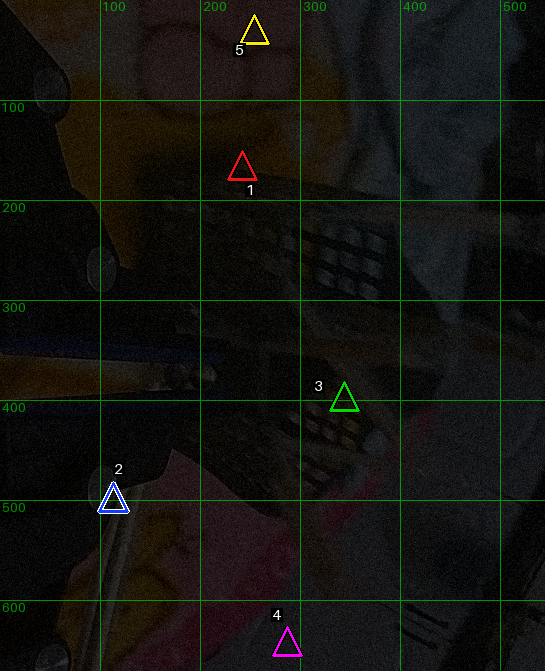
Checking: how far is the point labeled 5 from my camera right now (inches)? 12.4
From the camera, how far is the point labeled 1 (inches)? 13.9
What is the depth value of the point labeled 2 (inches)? 3.2
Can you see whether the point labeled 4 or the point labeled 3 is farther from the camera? point labeled 4
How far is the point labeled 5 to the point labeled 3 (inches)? 9.2
